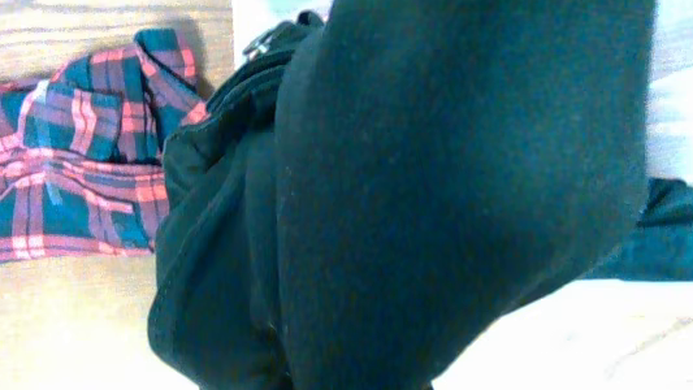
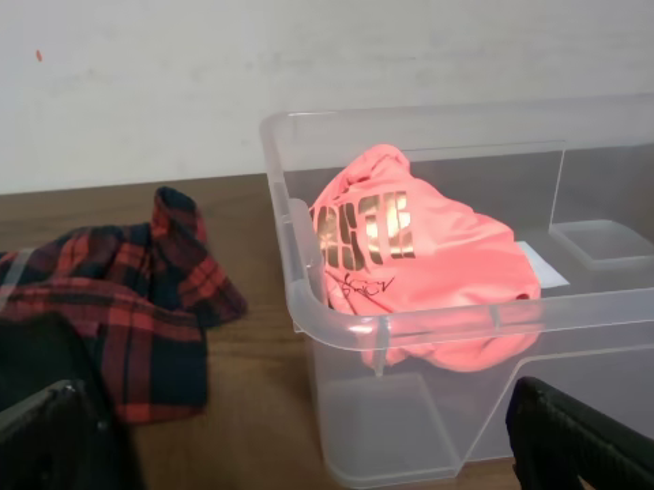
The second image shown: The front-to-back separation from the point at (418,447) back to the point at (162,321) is 61 millimetres.
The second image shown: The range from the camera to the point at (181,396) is 279 millimetres.
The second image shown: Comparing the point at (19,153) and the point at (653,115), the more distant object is the point at (19,153).
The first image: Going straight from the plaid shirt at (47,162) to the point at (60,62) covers 130 millimetres.
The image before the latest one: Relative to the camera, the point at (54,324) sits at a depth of 421 millimetres.
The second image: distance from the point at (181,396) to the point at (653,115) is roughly 469 millimetres
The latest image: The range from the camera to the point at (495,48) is 603 millimetres.
